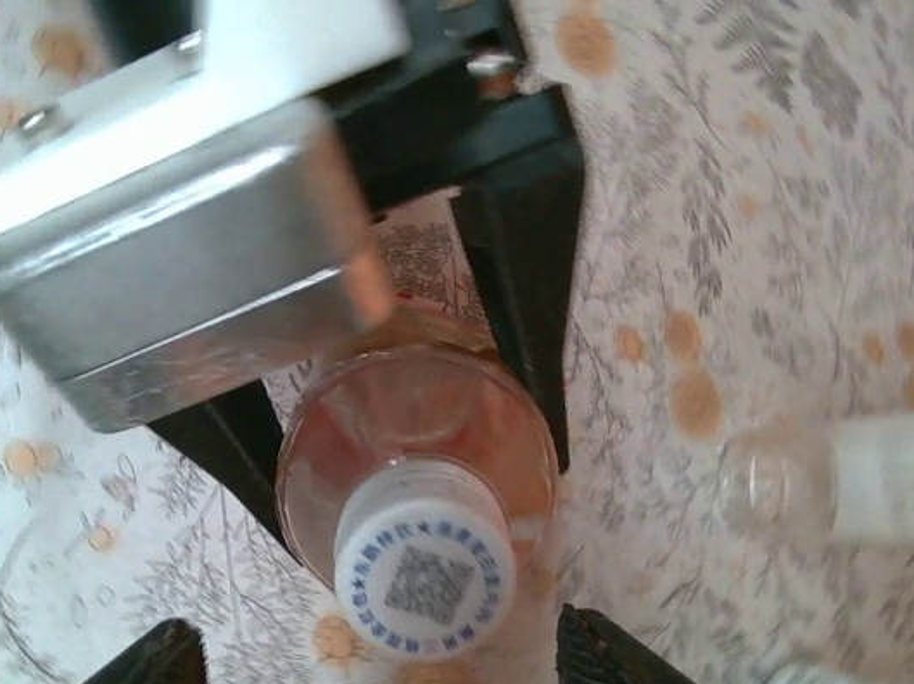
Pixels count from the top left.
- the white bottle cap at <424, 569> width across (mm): 30
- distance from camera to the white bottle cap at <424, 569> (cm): 11.3
